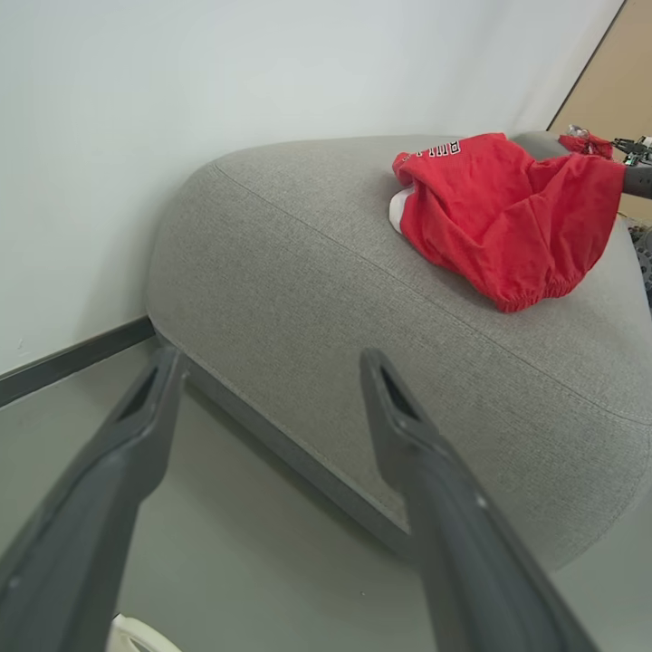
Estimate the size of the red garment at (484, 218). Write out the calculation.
Real size ≈ 17.3 cm
Opposite edges: (407, 200), (604, 247)
Size in the image = √((604 − 407)² + (247 − 200)²) = 203 px
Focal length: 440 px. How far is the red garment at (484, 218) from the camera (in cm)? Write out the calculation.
Depth = focal length × real size / size in the image = 440 × 17.3 / 203 = 37.5 cm
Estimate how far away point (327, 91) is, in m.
0.653
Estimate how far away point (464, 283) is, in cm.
39.5
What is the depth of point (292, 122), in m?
0.637
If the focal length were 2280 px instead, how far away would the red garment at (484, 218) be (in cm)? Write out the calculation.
Depth = focal length × real size / size in the image = 2280 × 17.3 / 203 = 194.3 cm
